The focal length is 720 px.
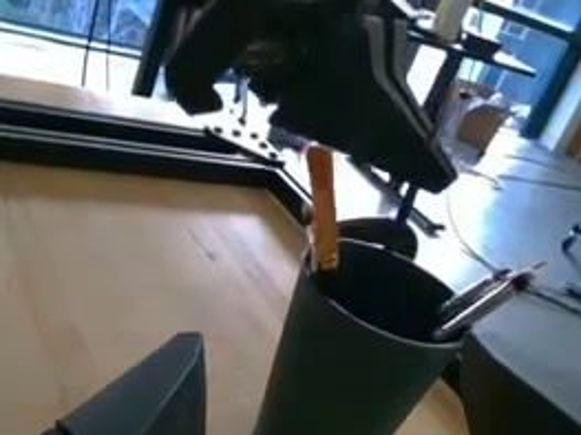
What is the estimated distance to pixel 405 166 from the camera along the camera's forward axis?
1.016 ft

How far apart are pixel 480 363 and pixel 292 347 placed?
8.66 inches

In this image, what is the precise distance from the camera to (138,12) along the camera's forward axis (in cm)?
324.9

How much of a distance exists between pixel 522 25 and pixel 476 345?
17.143 ft

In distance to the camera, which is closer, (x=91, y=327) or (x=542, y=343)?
(x=91, y=327)

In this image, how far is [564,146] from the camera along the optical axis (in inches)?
206.65

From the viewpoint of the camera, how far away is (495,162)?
15.540ft

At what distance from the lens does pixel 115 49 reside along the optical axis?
3323mm

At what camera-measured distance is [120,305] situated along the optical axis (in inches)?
16.48

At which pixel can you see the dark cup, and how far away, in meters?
(347, 378), 0.295 meters

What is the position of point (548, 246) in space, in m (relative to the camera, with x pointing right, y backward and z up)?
(1.295, -3.602, -0.146)

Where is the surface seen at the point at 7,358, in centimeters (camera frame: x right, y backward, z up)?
(-13.8, -34.5, -6.9)

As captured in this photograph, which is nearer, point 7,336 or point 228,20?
point 228,20

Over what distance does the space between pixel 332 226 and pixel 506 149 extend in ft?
16.747

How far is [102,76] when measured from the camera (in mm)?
3159

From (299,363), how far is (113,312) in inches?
5.85

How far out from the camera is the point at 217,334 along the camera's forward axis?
1.407ft

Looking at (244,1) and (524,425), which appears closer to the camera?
(524,425)
